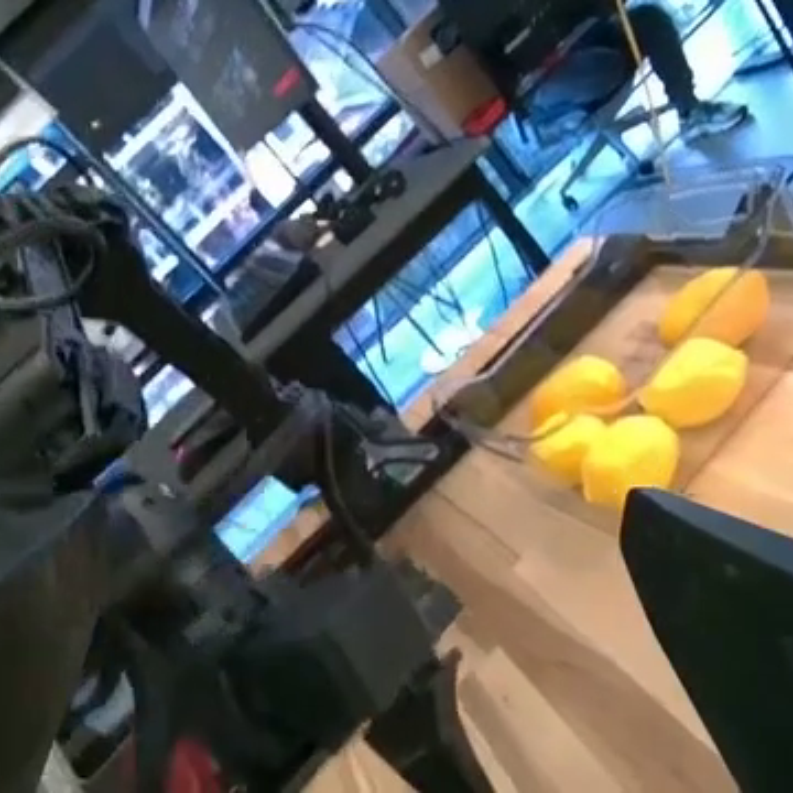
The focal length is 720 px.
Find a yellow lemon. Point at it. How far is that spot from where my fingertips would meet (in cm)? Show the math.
Where the fingertips would meet: pixel (382, 518), depth ≈ 10.9 cm
Yellow lemon: pixel (688, 395), depth ≈ 47.4 cm
Ahead = object depth − fingertip depth = 47.4 − 10.9 = 36.5 cm
Right of the fingertips ≈ 23.9 cm
Down from the fingertips ≈ -2.0 cm
Distance = √(ahead² + right² + down²) = √(36.5² + 23.9² + (-2.0)²) = 43.7 cm
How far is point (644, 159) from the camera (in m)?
3.03
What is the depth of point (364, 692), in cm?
22.5
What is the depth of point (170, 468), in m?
1.14
